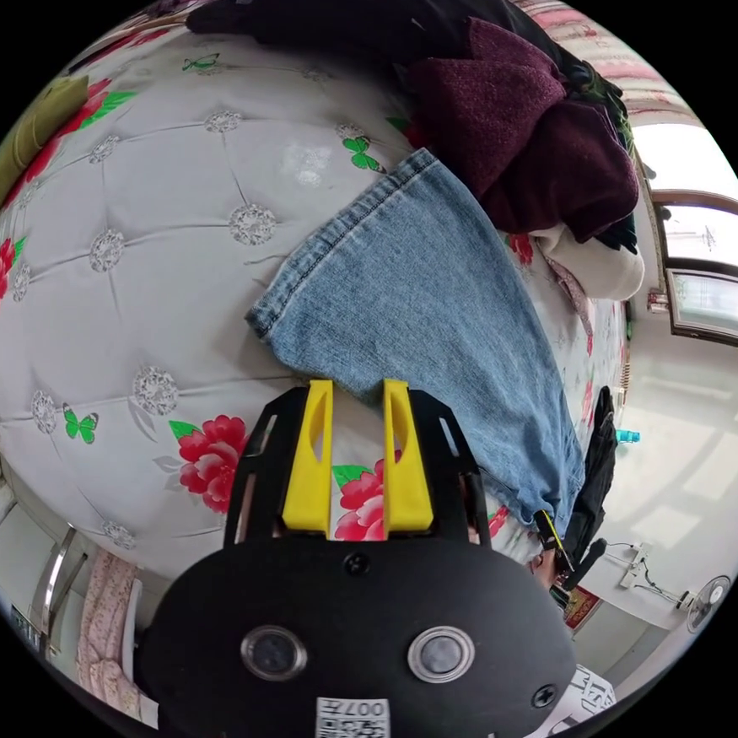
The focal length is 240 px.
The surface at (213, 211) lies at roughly 12.2 cm from the camera.
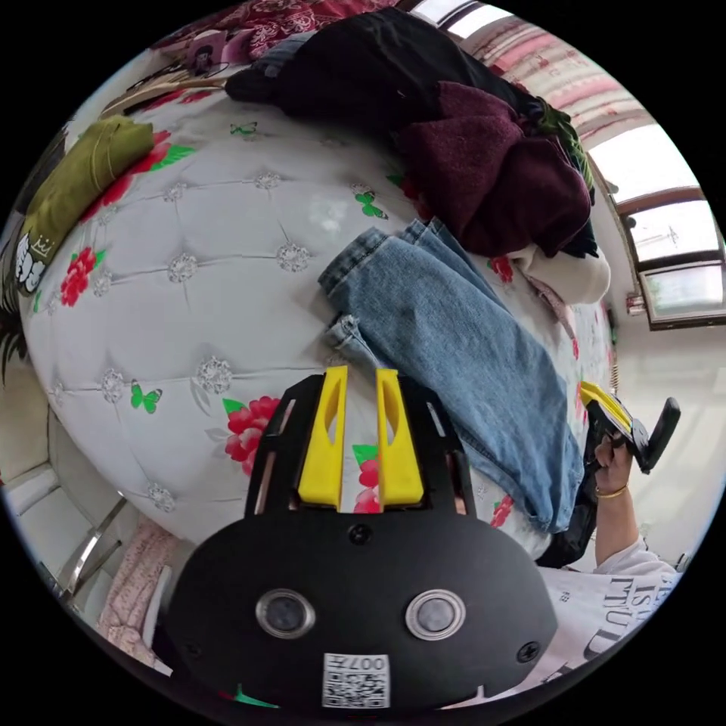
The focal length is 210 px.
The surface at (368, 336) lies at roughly 20.2 cm from the camera.
